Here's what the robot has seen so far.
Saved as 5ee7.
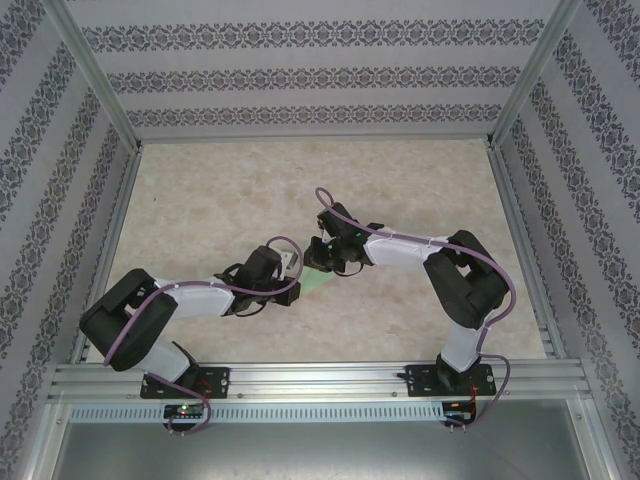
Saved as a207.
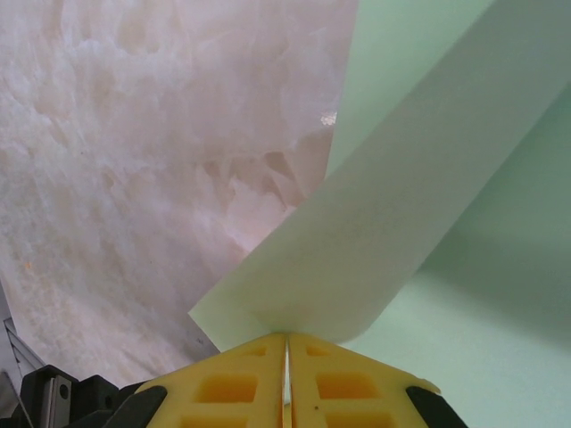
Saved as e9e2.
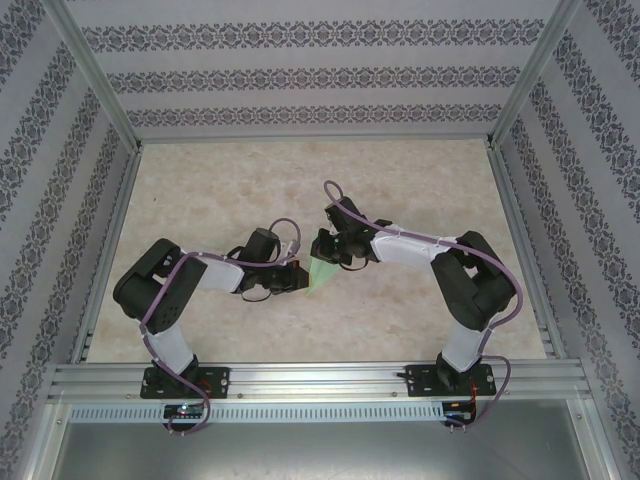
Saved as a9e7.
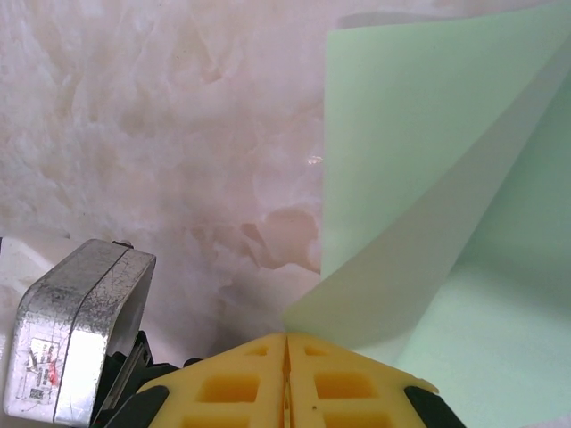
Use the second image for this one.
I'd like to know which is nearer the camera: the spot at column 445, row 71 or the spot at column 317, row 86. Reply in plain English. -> Between the spot at column 445, row 71 and the spot at column 317, row 86, the one closer to the camera is the spot at column 445, row 71.
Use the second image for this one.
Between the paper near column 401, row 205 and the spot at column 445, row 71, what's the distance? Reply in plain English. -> A string stretched from the paper near column 401, row 205 to the spot at column 445, row 71 would measure 0.036 meters.
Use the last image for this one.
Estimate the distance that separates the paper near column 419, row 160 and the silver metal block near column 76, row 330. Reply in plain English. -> Taking depth into account, the paper near column 419, row 160 and the silver metal block near column 76, row 330 are 0.106 meters apart.
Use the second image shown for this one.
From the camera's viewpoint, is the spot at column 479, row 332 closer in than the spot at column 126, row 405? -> no
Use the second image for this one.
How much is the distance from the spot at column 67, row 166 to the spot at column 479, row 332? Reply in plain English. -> The real-world distance between the spot at column 67, row 166 and the spot at column 479, row 332 is approximately 0.258 meters.
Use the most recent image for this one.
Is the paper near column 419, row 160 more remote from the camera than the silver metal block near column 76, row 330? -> yes
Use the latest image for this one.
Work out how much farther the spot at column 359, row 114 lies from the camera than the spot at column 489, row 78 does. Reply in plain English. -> Compared with the spot at column 489, row 78, the spot at column 359, row 114 is farther from the lens by 0.023 meters.
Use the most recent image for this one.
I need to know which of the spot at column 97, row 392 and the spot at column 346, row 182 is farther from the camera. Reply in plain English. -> From the camera's viewpoint, the farther of the spot at column 97, row 392 and the spot at column 346, row 182 is the spot at column 346, row 182.
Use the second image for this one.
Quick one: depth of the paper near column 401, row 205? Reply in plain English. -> Relative to the camera, the paper near column 401, row 205 sits at a depth of 0.101 meters.
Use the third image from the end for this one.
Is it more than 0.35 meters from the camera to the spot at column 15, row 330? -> yes
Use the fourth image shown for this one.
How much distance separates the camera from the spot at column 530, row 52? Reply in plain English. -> The z-distance from the camera to the spot at column 530, row 52 is 0.089 meters.
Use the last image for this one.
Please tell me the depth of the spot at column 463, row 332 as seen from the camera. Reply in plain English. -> From the lens, the spot at column 463, row 332 is about 0.111 meters away.
